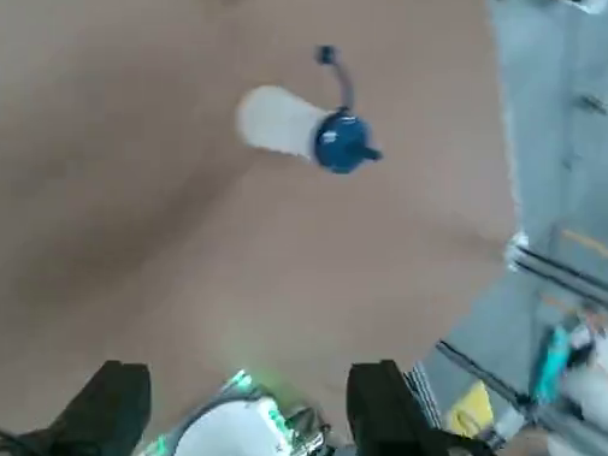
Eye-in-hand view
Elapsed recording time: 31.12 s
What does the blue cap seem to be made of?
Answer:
Plastic
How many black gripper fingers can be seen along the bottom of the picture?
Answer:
There are two black gripper fingers.
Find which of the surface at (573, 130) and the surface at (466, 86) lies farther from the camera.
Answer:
The surface at (573, 130)
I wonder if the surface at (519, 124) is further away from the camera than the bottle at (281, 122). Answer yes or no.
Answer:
Yes
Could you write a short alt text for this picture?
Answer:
A white squeeze bottle with a blue cap lies on a tan tabletop, seen from above a robot gripper.
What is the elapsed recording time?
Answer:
31.12 s
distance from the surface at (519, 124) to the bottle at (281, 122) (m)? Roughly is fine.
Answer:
1.9 meters
